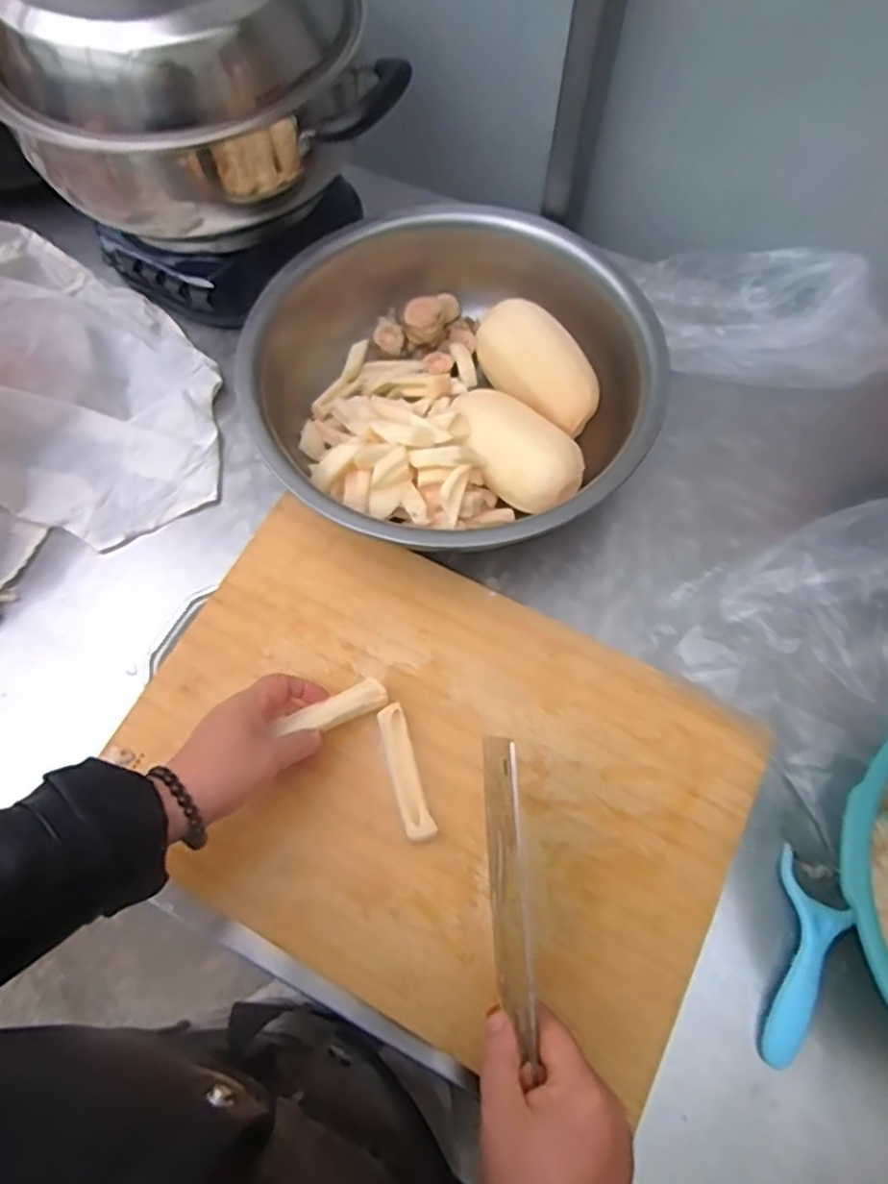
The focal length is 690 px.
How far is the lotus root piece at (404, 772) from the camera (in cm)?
53.3
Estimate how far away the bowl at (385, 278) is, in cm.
64.4
